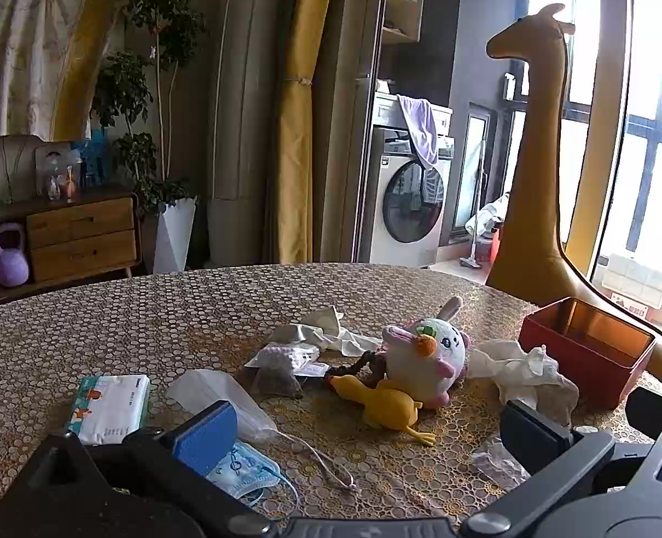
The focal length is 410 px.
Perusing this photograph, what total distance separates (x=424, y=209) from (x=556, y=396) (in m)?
1.90

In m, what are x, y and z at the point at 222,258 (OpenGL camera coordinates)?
(-0.530, 0.056, -1.962)

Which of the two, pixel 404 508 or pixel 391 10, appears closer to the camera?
pixel 404 508

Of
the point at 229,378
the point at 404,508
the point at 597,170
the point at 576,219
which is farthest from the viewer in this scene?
the point at 576,219

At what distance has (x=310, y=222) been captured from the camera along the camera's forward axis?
73.57 inches

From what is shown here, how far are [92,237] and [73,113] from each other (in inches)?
22.73

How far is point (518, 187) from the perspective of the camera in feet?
3.18

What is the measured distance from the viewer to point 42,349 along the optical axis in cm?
46.5

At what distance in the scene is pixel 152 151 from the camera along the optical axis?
67.39 inches

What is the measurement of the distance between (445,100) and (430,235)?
0.82m

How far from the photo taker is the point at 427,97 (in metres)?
2.29

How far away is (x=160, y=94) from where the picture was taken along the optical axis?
1.64 m

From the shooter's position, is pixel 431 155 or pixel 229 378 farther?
pixel 431 155

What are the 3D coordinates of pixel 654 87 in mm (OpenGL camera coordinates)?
(1903, 1173, -1721)

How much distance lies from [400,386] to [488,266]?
2.33 metres

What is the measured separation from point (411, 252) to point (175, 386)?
1.98 m

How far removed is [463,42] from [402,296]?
2.11 meters

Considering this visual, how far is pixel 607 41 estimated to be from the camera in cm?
84.5

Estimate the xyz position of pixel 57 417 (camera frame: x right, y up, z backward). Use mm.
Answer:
(-304, -151, -351)

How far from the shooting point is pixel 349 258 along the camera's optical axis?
1903 mm

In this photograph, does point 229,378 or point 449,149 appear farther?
point 449,149

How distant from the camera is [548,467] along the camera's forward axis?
68 mm

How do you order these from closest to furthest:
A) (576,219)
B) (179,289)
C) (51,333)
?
1. (51,333)
2. (179,289)
3. (576,219)
